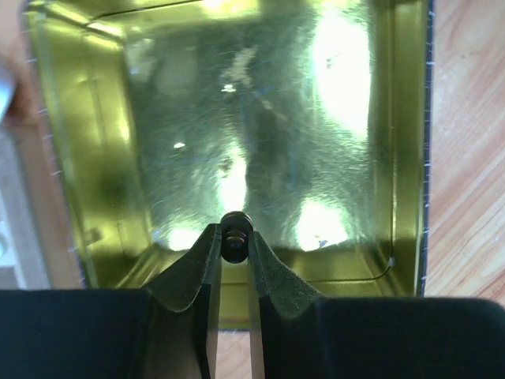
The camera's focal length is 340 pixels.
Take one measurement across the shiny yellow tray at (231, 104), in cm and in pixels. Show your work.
True size ≈ 17.1 cm
Edge pixels: (55, 148), (427, 148)
Size in the image = 427 - 55 = 372 px
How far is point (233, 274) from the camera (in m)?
0.21
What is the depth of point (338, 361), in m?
0.03
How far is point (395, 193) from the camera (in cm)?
19.0
